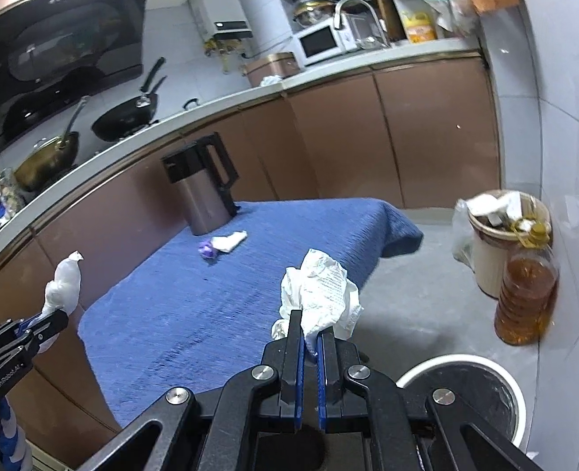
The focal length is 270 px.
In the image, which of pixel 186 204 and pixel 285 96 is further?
pixel 285 96

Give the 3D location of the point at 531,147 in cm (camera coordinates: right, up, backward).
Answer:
(73.9, 28.9, -56.3)

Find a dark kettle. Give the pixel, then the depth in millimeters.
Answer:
[206, 187], 678 millimeters

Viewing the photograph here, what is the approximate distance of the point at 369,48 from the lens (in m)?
1.218

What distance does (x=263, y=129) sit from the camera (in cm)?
109.9

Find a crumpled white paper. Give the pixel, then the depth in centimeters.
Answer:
(326,292), 12.5 centimeters

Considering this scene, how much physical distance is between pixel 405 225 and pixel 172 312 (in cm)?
47.4

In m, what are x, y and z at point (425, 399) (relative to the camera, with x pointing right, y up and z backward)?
(0.040, -0.049, -0.063)

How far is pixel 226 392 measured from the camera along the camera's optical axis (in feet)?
0.227

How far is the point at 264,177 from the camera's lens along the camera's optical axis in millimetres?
1121

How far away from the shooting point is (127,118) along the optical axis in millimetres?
839

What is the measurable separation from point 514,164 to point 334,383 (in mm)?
940

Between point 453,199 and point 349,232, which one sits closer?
point 349,232

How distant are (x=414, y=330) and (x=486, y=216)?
41.1cm

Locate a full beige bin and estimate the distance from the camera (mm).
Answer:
[503,238], 541 mm

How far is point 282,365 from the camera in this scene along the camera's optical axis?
0.285 feet

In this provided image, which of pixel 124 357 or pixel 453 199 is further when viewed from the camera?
pixel 453 199

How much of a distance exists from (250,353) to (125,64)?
142.2cm

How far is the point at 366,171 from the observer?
1.184 m

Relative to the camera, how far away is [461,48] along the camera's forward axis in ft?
2.077
